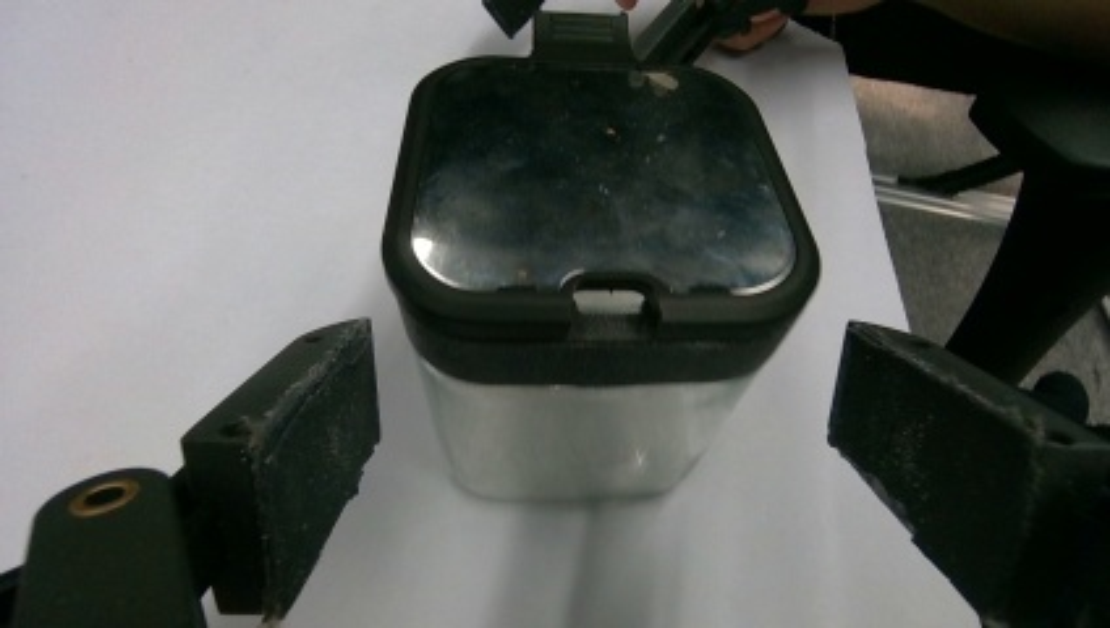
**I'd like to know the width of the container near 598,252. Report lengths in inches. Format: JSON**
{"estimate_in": 2.7}

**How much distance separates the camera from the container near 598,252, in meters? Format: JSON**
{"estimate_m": 0.093}

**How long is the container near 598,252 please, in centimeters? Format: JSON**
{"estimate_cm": 10.4}

